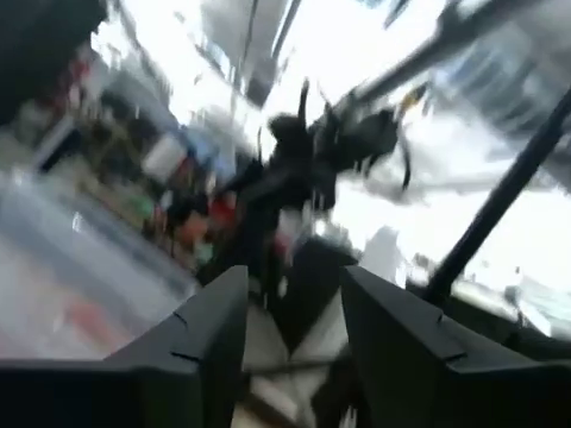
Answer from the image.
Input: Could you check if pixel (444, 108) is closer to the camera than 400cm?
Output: yep
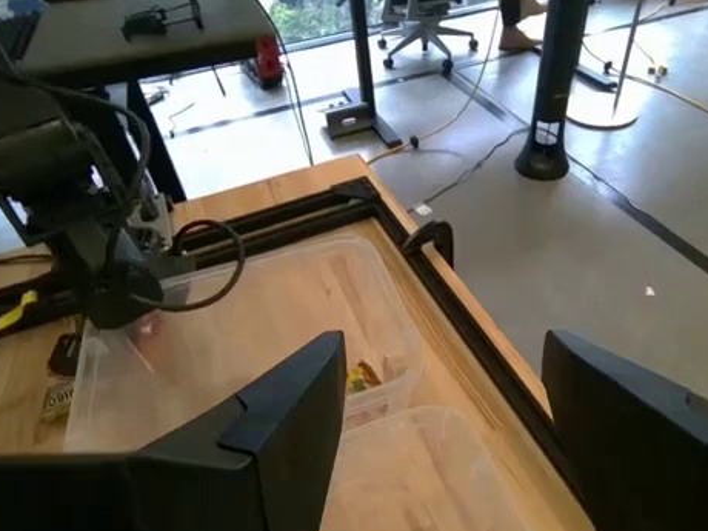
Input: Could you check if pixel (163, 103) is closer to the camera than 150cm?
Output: nope
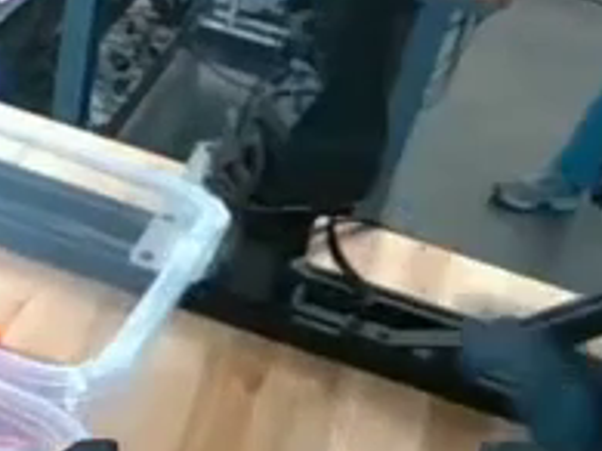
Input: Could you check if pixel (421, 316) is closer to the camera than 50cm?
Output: nope
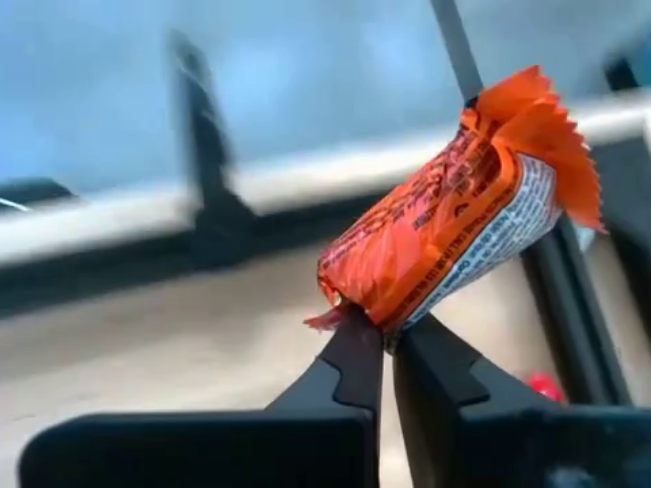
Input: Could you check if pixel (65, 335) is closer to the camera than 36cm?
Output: yep
